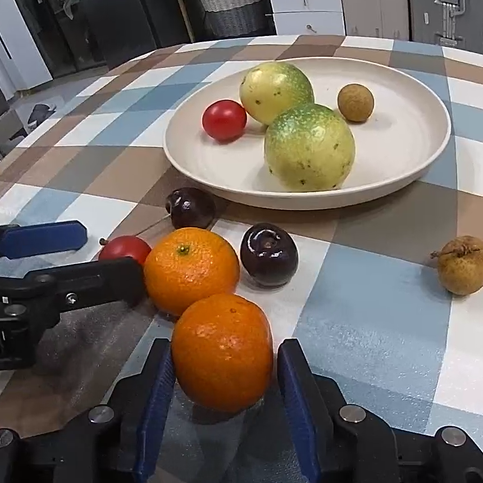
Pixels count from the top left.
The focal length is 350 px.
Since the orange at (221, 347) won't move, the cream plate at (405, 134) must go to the left in the image to meet it.
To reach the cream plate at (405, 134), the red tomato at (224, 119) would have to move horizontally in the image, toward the right.
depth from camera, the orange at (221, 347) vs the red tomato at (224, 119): closer
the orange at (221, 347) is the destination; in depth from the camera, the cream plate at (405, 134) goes closer
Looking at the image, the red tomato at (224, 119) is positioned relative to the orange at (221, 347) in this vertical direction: up.
